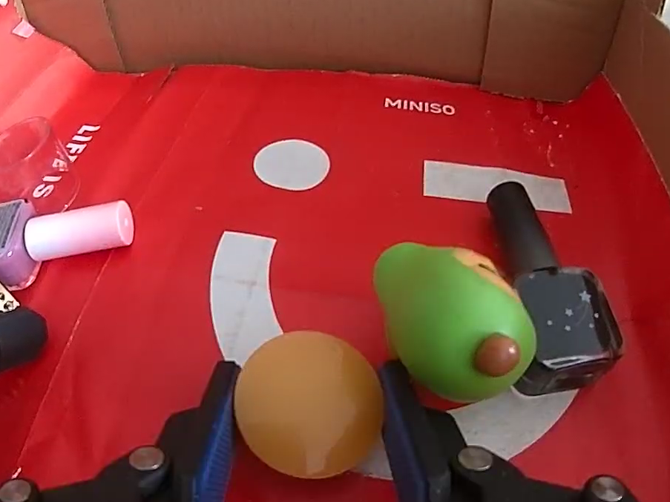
To move the view from the green avocado toy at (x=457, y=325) over to the orange ball, should the frame pan right or left?
=> Left.
To narrow the gap between the orange ball and the green avocado toy by nudging only the green avocado toy, which side of the green avocado toy do you touch, right or left, in the camera's view?
=> Right.
